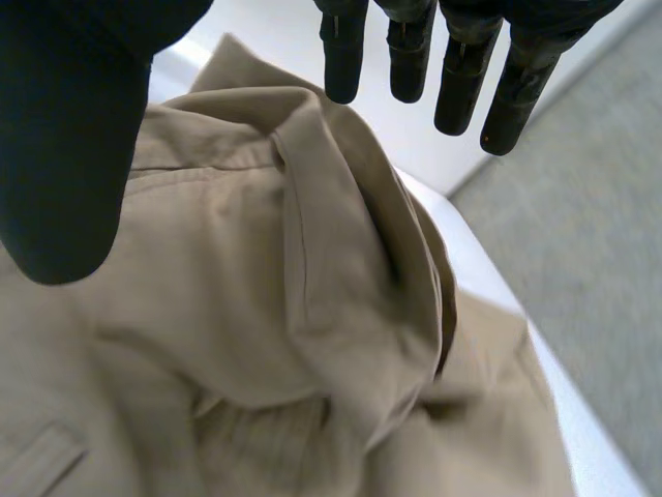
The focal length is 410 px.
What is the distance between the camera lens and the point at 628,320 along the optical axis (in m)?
0.609

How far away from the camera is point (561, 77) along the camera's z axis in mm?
804

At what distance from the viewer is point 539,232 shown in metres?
0.768

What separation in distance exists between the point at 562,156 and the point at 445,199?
249mm

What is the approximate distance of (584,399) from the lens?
62.0 centimetres

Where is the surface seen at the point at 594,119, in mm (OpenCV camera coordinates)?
(498, -234, 754)

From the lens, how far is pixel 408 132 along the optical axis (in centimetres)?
82.0

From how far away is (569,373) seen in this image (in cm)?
64.8

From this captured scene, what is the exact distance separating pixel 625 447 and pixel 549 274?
28.2 cm

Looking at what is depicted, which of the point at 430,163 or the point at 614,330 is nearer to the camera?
the point at 614,330

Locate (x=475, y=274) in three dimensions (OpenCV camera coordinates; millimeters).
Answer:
(264, 53, 726)

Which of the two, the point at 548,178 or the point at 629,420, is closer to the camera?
the point at 629,420

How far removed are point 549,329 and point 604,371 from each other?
0.336 feet

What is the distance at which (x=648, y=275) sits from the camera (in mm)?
608

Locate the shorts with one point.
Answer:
(311, 343)

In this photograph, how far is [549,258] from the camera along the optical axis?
2.415ft

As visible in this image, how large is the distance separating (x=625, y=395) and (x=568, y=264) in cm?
22.0
